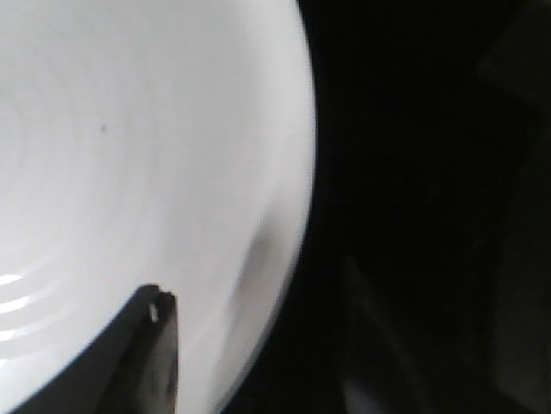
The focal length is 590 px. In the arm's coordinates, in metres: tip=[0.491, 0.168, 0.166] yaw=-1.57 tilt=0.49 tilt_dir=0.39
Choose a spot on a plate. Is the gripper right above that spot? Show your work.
Plate: pixel (42, 127)
Going straight down, the gripper lands at: (269, 315)
Error right in the picture: about -0.060 m
Error up in the picture: about 0.046 m
Picture right, in the arm's axes = (cos(yaw), sin(yaw)) = (cos(-1.57), sin(-1.57)) = (0.001, -1.000)
Picture up, in the arm's axes = (-sin(yaw), cos(yaw)) = (1.000, 0.001)
Move = error right * picture right + error up * picture up = -0.060 * (0.001, -1.000) + 0.046 * (1.000, 0.001) = (0.046, 0.060) m
Target = tip + move = (0.491, 0.168) + (0.046, 0.060) = (0.537, 0.228) m
Length of the move = sqrt(0.046^2 + 0.060^2) = 0.076 m
Lined up (within 0.02 m)? 0.076 >= 0.02, so no
